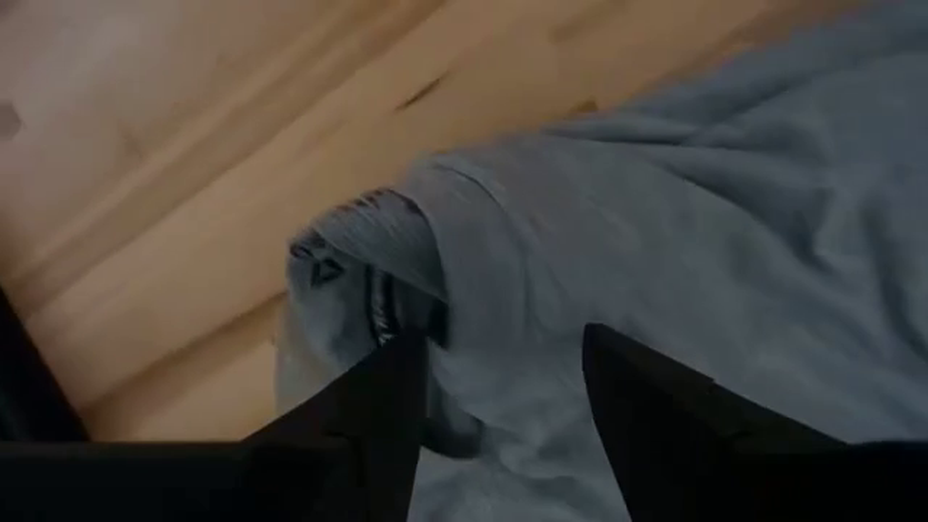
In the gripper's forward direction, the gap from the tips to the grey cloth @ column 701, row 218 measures 60 mm.
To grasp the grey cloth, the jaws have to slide right.
